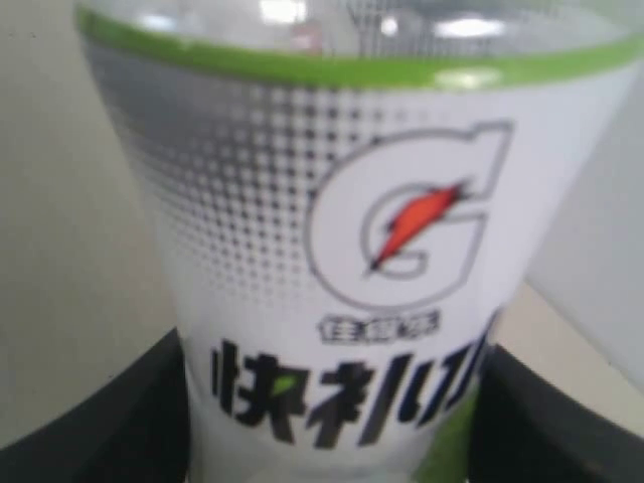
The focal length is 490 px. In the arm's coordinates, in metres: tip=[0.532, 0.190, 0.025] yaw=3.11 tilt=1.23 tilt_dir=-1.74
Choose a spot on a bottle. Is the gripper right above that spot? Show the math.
Bottle: at (356, 166)
Spot straight below the gripper: (241, 471)
Gap right in the picture ≈ -0.027 m (measured parallel to the ground, though from here the point appears right of the landing spot)
Gap up in the picture ≈ -0.023 m (measured parallel to the ground, though from here the point appears above the landing spot)
Picture right, in the arm's axes = (cos(yaw), sin(yaw)) = (cos(3.11), sin(3.11)) = (-1.000, 0.032)
Picture up, in the arm's axes = (-sin(yaw), cos(yaw)) = (-0.032, -1.000)
Move = gap right × picture right + gap up × picture up = -0.027 × (-1.000, 0.032) + (-0.023) × (-0.032, -1.000) = (0.028, 0.022) m
Target = tip + move = (0.532, 0.190) + (0.028, 0.022) = (0.560, 0.212) m
Distance to move = √(0.028² + 0.022²) = 0.036 m
Lined up (within 0.02 m)? 0.036 ≥ 0.02, so no
